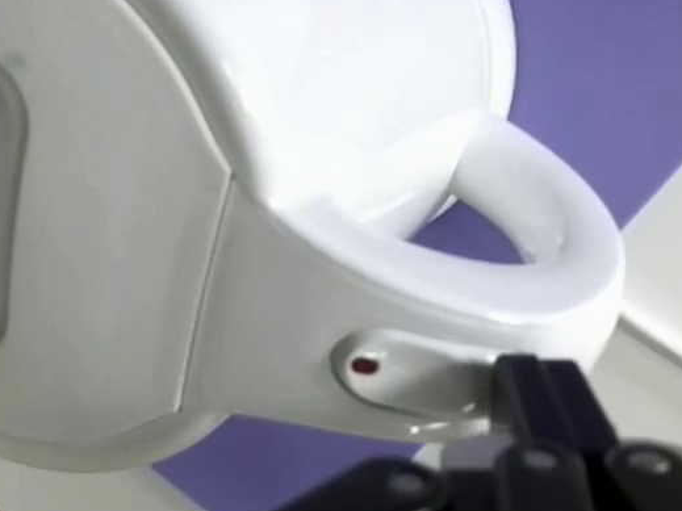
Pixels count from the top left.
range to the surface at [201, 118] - 164 millimetres
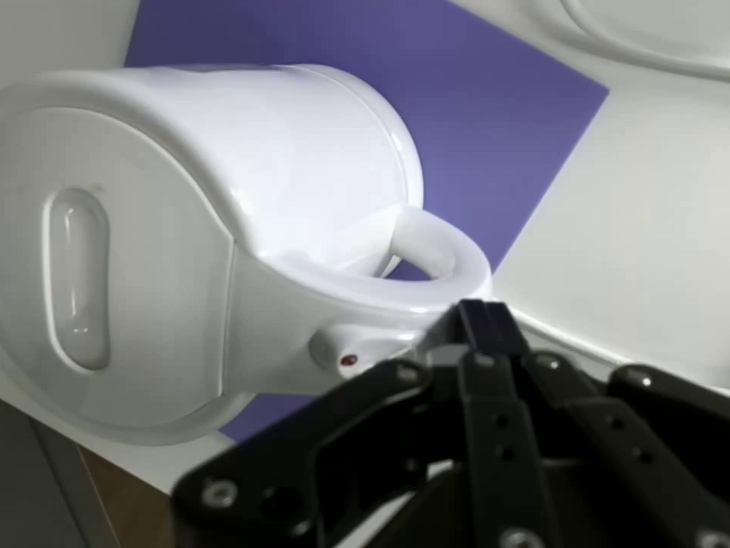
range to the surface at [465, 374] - 121 millimetres
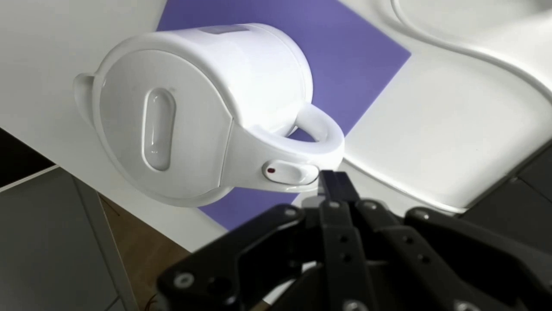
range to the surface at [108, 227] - 1694 millimetres
